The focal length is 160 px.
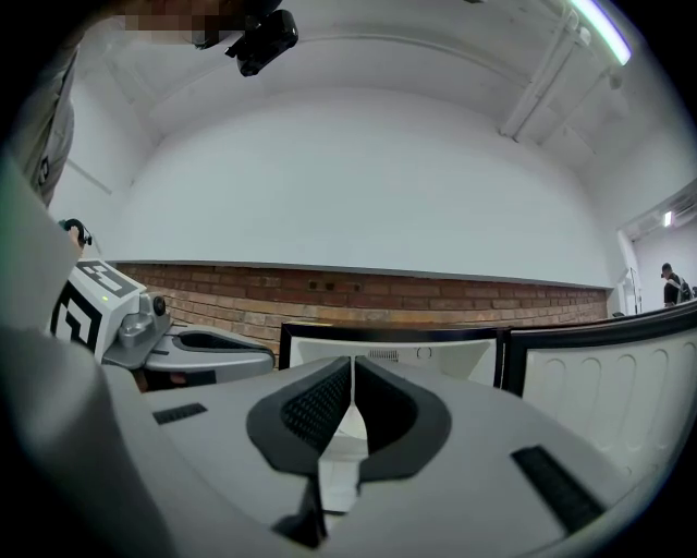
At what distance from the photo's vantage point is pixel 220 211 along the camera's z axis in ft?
2.138

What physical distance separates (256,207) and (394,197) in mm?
613

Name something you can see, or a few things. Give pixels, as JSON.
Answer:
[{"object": "fridge", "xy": [381, 351]}]

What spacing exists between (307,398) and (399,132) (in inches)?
46.94

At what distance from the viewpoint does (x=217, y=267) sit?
724 millimetres

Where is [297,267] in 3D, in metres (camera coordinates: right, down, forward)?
(-0.201, -0.042, 0.608)

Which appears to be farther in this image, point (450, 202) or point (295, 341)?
point (450, 202)

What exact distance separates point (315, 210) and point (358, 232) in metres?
0.205

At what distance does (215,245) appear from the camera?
61.2 centimetres

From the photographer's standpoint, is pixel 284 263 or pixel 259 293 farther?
pixel 259 293

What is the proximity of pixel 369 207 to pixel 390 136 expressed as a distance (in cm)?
54.7

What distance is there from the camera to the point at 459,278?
0.615 metres

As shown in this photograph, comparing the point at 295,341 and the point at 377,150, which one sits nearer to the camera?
the point at 295,341

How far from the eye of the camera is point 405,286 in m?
0.693

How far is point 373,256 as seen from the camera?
1.940ft

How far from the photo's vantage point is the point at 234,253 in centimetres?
60.2

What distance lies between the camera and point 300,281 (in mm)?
702

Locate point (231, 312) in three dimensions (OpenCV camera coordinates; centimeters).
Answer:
(-56.8, 16.1, 67.5)
